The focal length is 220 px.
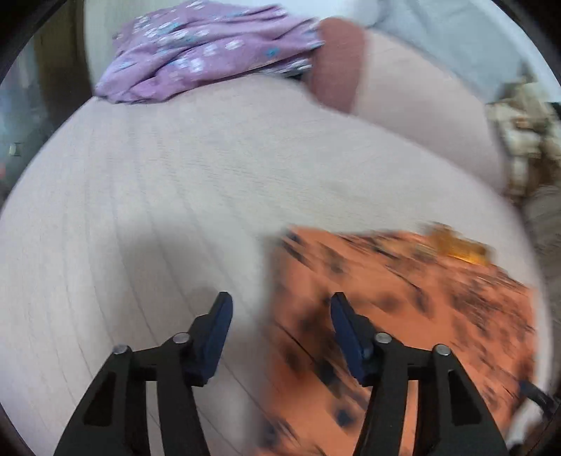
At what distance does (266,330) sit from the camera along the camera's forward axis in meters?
0.142

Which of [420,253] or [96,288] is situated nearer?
[96,288]

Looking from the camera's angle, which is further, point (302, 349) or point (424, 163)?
point (424, 163)

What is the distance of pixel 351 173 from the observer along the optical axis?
0.829ft

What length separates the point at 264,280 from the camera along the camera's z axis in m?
0.162

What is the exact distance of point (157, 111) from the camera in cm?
25.7

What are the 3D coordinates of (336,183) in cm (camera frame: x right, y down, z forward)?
(6.5, -6.6, 23.7)

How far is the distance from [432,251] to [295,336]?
175 millimetres

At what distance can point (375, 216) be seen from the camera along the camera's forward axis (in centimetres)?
22.1

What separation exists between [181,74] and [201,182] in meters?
0.251

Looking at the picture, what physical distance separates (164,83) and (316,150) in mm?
284

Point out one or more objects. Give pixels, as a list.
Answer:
- purple floral garment (196,53)

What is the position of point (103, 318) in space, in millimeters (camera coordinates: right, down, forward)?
(-137, 60, 118)

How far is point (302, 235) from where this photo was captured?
5.96 inches

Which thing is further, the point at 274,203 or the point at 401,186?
the point at 401,186

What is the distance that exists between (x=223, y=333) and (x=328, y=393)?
0.239ft

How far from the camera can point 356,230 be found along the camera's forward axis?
0.671ft

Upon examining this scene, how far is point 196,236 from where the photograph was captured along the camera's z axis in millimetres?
171
